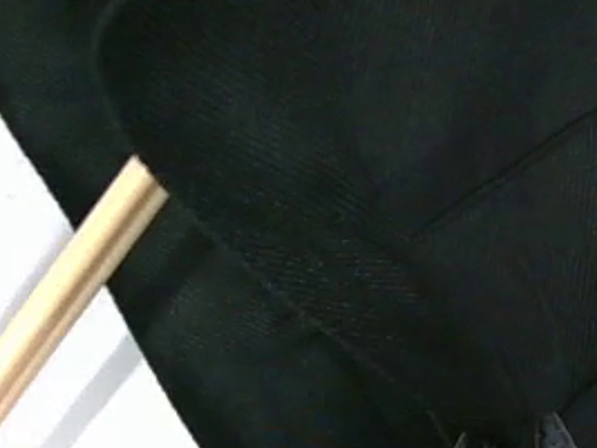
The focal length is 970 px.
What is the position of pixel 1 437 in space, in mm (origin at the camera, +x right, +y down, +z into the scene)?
(-55, 41, 198)

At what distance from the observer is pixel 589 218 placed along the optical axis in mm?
170

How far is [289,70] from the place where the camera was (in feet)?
0.517

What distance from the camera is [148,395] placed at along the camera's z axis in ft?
0.647

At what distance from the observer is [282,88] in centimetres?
15.6

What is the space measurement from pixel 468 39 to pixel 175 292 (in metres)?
0.072

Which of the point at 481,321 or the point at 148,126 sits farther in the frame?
the point at 481,321

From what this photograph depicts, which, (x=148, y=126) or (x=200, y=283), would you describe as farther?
(x=200, y=283)

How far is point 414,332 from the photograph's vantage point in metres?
0.158

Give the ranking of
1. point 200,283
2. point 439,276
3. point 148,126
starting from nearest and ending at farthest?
point 148,126, point 439,276, point 200,283

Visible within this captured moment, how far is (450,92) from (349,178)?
0.024m

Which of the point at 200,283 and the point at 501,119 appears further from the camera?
the point at 200,283

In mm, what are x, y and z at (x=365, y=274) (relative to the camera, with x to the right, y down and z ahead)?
(11, 8, 156)

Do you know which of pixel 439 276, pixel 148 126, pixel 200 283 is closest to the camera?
pixel 148 126

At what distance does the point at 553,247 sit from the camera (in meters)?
0.170

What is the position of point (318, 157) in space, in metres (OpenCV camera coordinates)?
(0.004, -0.010, 0.156)

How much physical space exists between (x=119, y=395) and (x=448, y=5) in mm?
97

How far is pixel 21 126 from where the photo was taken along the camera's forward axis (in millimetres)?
193

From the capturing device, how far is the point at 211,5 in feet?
0.501

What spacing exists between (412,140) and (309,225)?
2.6 centimetres

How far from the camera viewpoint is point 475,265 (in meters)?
0.168

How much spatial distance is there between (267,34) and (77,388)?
0.269ft
